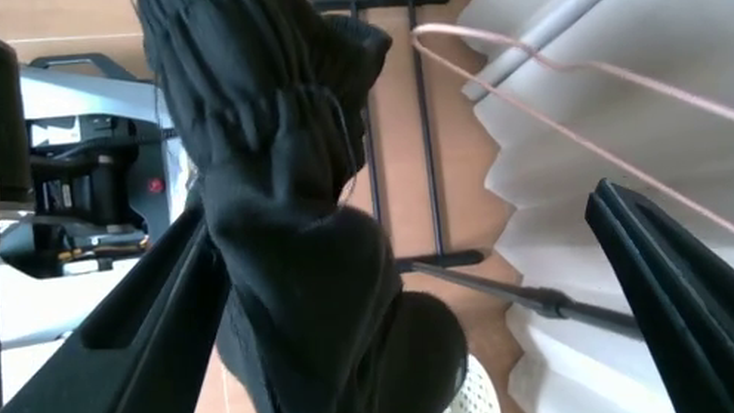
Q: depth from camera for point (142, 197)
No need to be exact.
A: 103 cm
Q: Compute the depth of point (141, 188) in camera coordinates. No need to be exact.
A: 103 cm
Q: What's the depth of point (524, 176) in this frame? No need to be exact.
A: 119 cm
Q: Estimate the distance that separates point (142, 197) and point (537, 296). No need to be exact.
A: 84 cm
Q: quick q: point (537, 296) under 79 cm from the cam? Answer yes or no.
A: Yes
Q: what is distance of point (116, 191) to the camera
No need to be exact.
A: 102 cm
